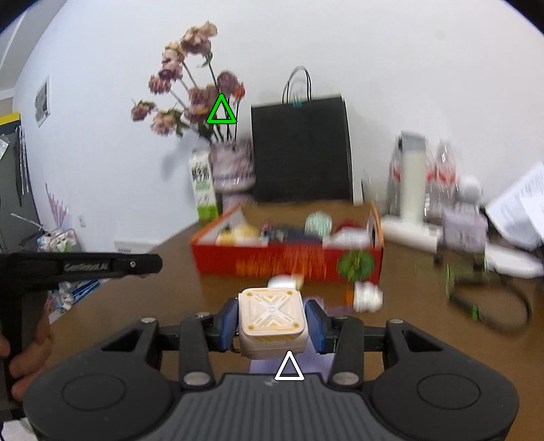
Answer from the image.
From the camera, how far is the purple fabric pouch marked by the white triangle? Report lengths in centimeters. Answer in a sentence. Seen from the camera, the purple fabric pouch marked by the white triangle lies at a depth of 25.2cm.
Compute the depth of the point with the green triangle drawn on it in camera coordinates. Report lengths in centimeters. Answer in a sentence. From the lens, the point with the green triangle drawn on it is about 60.0cm away.
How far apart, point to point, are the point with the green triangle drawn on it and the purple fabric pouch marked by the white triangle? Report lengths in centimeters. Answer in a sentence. The distance separating the point with the green triangle drawn on it and the purple fabric pouch marked by the white triangle is roughly 62.7cm.
